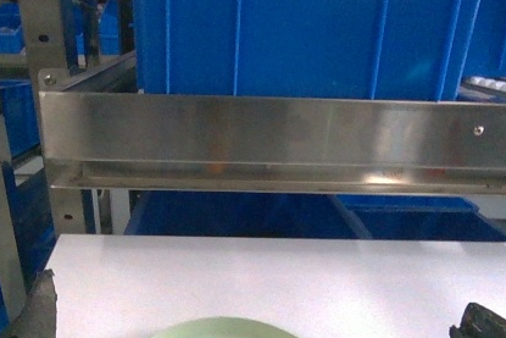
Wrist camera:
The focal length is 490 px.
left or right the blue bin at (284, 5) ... Right.
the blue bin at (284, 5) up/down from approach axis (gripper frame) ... 0.007 m up.
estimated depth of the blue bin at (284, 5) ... 0.452 m.
